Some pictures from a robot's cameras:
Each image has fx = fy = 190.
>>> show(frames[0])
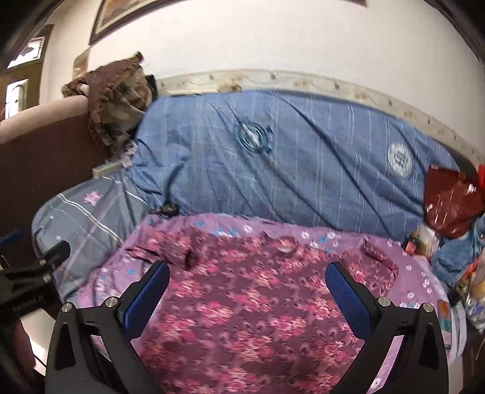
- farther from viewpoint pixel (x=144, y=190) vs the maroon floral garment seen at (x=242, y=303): pixel (x=144, y=190)
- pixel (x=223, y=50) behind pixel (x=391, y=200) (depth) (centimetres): 16.7
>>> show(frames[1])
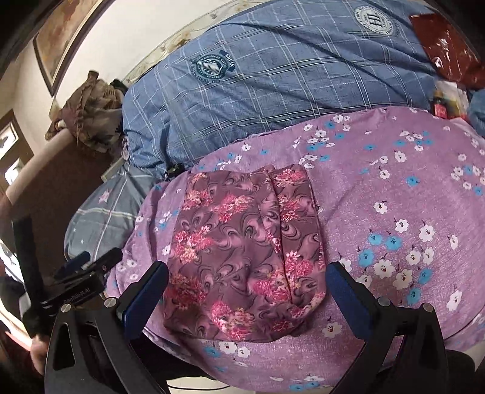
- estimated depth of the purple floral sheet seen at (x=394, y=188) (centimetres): 21.4
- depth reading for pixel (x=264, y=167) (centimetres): 37.1
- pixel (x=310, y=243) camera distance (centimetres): 20.8
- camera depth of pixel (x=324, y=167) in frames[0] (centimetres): 56.9
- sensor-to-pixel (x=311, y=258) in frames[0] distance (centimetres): 48.5
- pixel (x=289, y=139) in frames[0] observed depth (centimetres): 57.8
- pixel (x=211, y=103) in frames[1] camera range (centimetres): 51.7
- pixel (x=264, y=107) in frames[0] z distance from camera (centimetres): 58.5
